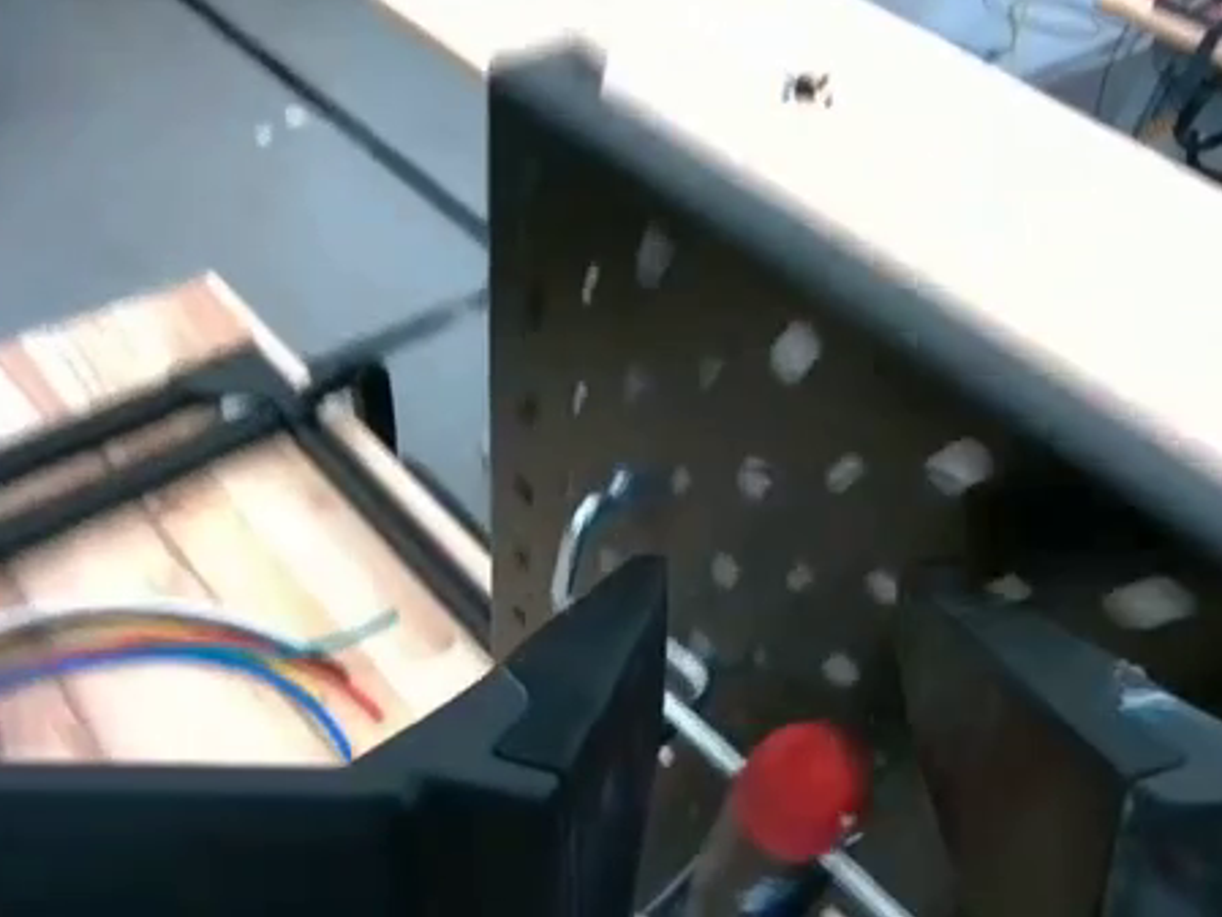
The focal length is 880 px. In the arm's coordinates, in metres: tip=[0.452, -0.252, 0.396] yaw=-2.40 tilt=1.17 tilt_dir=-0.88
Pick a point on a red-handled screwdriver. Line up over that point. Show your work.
Red-handled screwdriver: pixel (787, 790)
Spot straight below the gripper: below the picture
Offset right in the picture ≈ 0.001 m
Offset up in the picture ≈ -0.020 m (measured in the arm's xy plane; from this camera angle, the point appears above the landing spot)
Picture right, in the arm's axes = (cos(yaw), sin(yaw)) = (cos(-2.40), sin(-2.40)) = (-0.737, -0.675)
Picture up, in the arm's axes = (-sin(yaw), cos(yaw)) = (0.675, -0.737)
Move = offset right · picture right + offset up · picture up = 0.001 · (-0.737, -0.675) + (-0.020) · (0.675, -0.737) = (-0.014, 0.014) m
New position = tip + move = (0.452, -0.252) + (-0.014, 0.014) = (0.438, -0.238) m
Length of the move = √((-0.014)² + 0.014²) = 0.01980 m
Lined up before moving (within 0.02 m)? 0.01980 < 0.02, so yes
